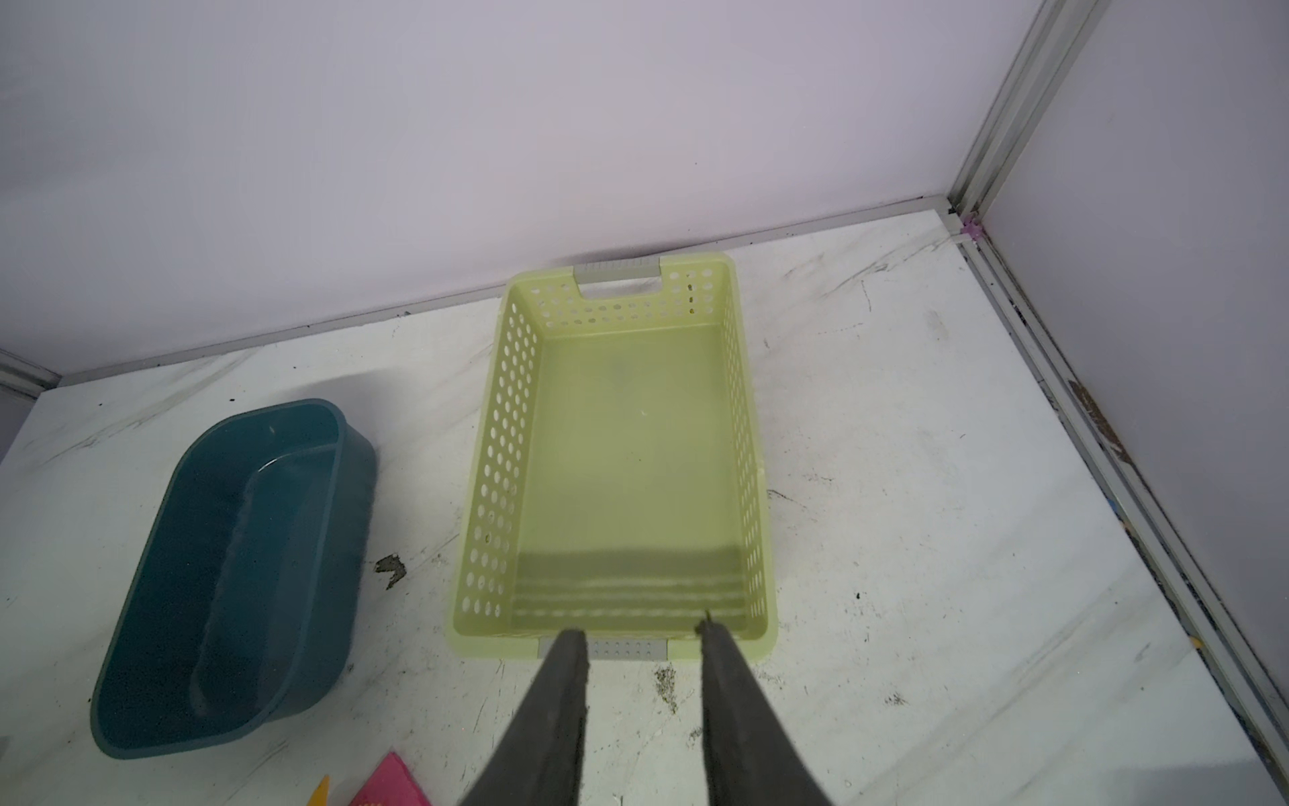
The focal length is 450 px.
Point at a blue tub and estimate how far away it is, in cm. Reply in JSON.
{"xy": [334, 418], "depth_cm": 41.6}
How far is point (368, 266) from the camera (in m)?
0.52
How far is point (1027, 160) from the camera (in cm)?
44.6
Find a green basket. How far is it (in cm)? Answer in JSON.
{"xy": [502, 454], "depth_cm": 37.7}
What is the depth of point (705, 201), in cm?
49.5
